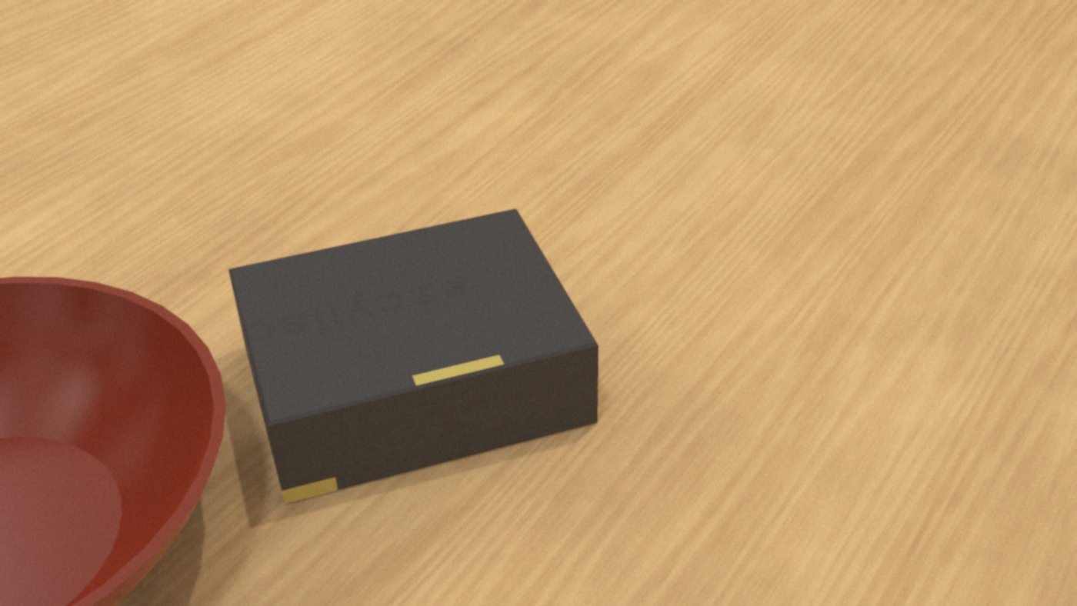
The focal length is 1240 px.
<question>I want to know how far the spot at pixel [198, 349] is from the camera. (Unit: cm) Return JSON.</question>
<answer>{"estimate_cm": 32.5}</answer>
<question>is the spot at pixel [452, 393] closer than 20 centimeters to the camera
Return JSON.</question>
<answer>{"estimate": false}</answer>
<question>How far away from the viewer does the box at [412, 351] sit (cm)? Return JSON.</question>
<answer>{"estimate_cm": 33.1}</answer>
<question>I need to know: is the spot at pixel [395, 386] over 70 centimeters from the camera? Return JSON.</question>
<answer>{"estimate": false}</answer>
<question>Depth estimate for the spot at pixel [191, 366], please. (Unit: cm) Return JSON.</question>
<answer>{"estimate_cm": 32.6}</answer>
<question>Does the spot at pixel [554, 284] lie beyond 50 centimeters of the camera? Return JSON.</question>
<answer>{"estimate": false}</answer>
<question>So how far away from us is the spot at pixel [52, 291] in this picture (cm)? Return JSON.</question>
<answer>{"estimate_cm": 34.9}</answer>
